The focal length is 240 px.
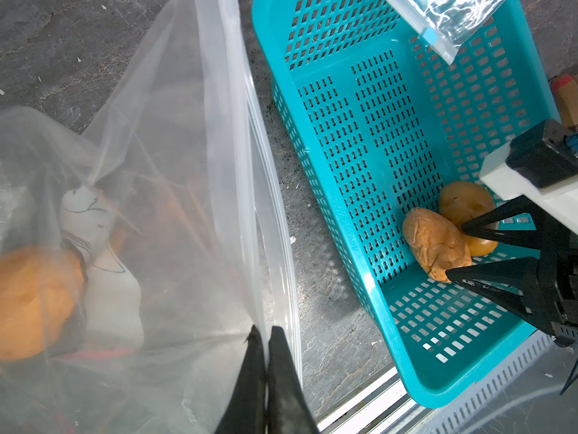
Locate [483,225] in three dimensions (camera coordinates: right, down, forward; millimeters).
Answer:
(210, 8, 284)

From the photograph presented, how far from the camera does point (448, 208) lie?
0.32 meters

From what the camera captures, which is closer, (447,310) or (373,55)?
(447,310)

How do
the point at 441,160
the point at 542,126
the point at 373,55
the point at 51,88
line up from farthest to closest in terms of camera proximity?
the point at 441,160, the point at 373,55, the point at 51,88, the point at 542,126

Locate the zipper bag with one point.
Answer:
(185, 188)

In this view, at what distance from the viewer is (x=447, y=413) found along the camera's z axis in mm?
361

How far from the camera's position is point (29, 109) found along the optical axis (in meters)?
0.21

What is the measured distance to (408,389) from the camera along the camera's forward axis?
0.21 m

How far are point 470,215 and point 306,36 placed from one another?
0.26m

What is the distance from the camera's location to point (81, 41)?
0.721ft

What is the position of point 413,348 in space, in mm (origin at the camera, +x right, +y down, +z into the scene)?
(122, 122, 258)

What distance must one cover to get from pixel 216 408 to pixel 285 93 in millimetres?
305

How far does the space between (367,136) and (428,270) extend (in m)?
0.17

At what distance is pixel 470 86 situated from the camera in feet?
0.98

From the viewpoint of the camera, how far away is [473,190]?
30.8 centimetres

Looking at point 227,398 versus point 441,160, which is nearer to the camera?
point 227,398

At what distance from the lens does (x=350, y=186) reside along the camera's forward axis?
1.012 feet

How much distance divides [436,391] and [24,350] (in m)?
0.35
